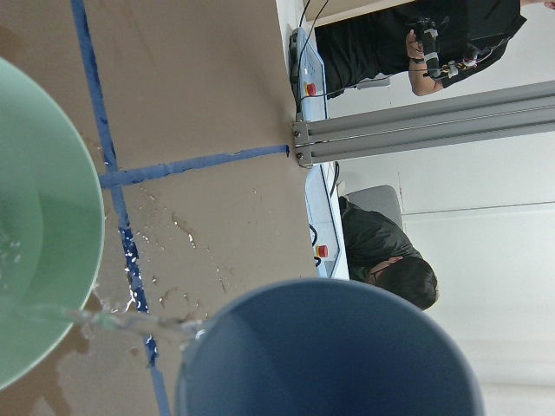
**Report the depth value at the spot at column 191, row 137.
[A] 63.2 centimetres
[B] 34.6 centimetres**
B

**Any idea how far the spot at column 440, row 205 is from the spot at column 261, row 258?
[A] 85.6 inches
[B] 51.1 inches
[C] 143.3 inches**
A

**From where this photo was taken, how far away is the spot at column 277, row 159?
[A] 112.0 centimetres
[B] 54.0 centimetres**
B

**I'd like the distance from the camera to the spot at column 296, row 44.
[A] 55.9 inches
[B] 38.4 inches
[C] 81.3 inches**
B

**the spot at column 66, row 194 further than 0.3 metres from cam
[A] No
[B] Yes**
A

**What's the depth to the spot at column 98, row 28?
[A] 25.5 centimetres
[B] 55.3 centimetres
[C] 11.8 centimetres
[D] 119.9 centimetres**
A

